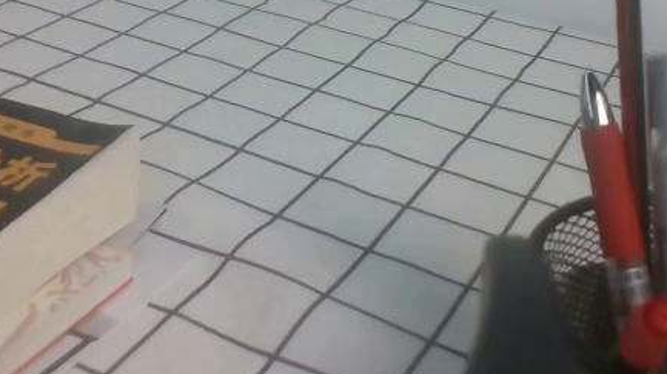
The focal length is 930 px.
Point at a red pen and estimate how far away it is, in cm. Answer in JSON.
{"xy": [616, 211], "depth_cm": 26.9}
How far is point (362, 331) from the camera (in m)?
0.374
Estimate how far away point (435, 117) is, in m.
0.536
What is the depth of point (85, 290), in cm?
37.0
